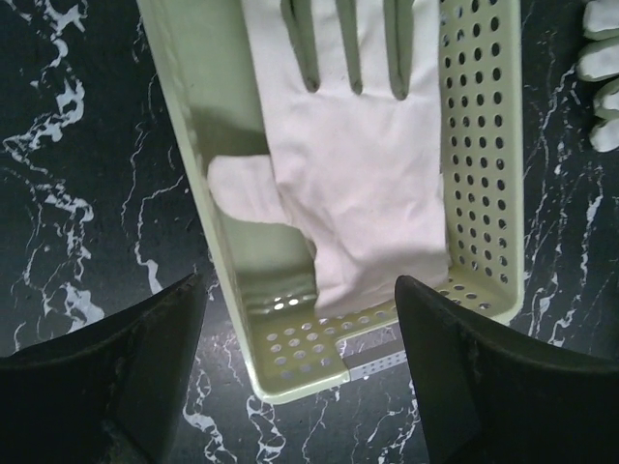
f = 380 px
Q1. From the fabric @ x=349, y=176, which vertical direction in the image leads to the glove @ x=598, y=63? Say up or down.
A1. up

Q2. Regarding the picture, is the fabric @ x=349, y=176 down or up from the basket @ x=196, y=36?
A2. down

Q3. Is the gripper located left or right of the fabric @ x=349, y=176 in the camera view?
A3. left

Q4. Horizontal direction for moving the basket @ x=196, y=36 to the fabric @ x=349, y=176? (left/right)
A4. right

